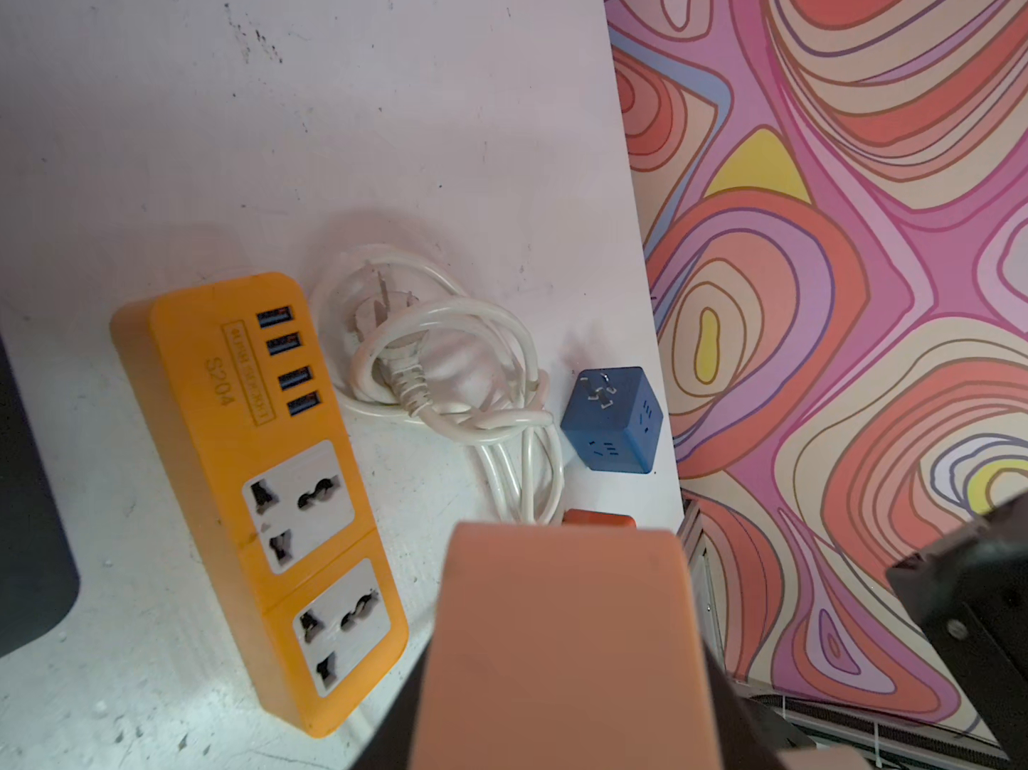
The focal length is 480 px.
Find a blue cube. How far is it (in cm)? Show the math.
Location: (612, 420)
Edges: (564, 415), (662, 422)
Apparent size = √((662 - 564)² + (422 - 415)²) = 98 px
Actual size ≈ 8.4 cm
Depth = focal length · actual size / apparent size = 480 · 8.4 / 98 = 41.1 cm
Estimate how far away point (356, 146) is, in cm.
24.1
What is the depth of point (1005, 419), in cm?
48.3
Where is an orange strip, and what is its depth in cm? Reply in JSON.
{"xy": [265, 495], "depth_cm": 16.7}
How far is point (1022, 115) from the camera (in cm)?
42.8
